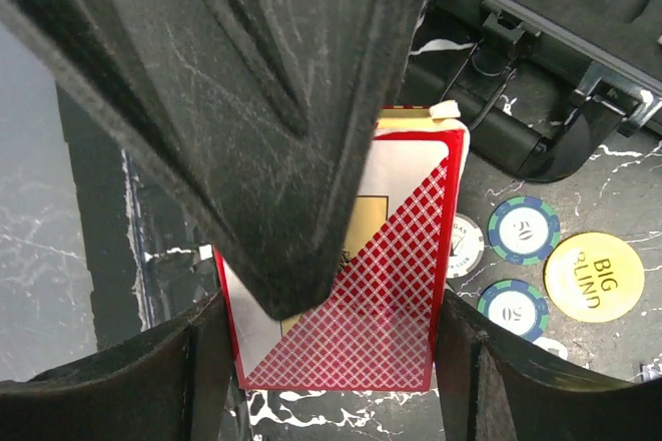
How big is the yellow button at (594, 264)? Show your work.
Actual span ≈ 5.0 cm
Opposite edges: (594, 233), (594, 322)
Span in pixels = 322 − 233 = 89 px
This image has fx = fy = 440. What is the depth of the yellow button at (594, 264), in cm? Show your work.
Distance from the camera = focal length × actual span / span in pixels = 440 × 5.0 / 89 = 24.7 cm
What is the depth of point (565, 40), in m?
0.20
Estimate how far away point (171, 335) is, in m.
0.10
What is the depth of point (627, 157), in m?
0.24
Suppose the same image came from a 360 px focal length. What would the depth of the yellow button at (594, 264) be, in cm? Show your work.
Distance from the camera = focal length × actual span / span in pixels = 360 × 5.0 / 89 = 20.2 cm
